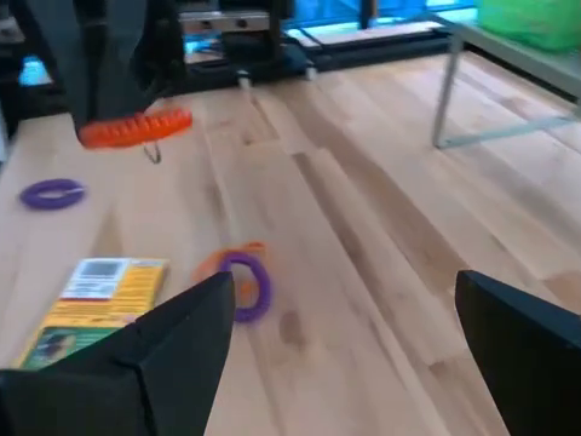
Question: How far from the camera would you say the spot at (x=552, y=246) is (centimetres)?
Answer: 32.1 cm

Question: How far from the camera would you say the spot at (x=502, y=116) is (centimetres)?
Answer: 49.4 cm

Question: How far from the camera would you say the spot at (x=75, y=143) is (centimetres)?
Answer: 49.8 cm

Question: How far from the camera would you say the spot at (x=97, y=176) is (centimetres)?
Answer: 44.0 cm

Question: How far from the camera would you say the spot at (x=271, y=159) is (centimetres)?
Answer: 44.7 cm

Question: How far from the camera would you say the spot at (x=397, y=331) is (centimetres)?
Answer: 27.2 cm

